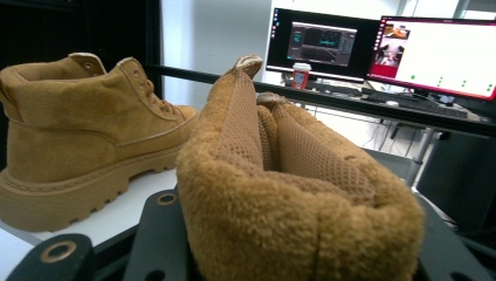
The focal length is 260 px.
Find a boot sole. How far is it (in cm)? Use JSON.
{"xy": [42, 207], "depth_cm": 21.9}
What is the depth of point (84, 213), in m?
0.247
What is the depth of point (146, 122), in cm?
28.3
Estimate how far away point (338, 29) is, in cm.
145.9
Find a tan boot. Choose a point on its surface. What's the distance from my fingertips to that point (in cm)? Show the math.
Where the fingertips would meet: at (267, 155), depth ≈ 11.2 cm
Tan boot: at (97, 132), depth ≈ 23.4 cm
Ahead = object depth - fingertip depth = 23.4 - 11.2 = 12.2 cm
Right of the fingertips ≈ -14.8 cm
Down from the fingertips ≈ -1.3 cm
Distance = sqrt(ahead^2 + right^2 + down^2) = sqrt(12.2^2 + (-14.8)^2 + (-1.3)^2) = 19.2 cm
